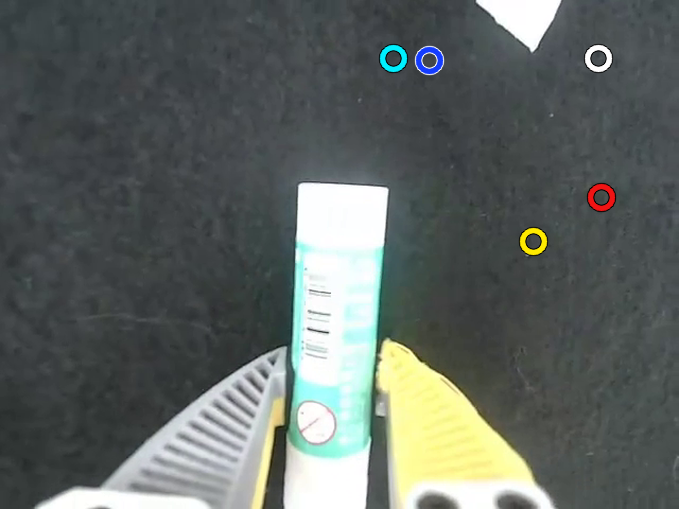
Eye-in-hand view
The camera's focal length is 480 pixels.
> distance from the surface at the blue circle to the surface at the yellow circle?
0.066 meters
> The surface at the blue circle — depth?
I'd say 0.139 meters.
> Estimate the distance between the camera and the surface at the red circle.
It's roughly 0.160 meters from the lens.
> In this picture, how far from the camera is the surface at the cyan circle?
Depth: 0.137 meters.
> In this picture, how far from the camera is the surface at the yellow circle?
The camera is 0.157 meters from the surface at the yellow circle.
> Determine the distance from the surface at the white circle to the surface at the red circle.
roughly 0.044 meters
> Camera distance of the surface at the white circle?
The depth is 0.150 meters.
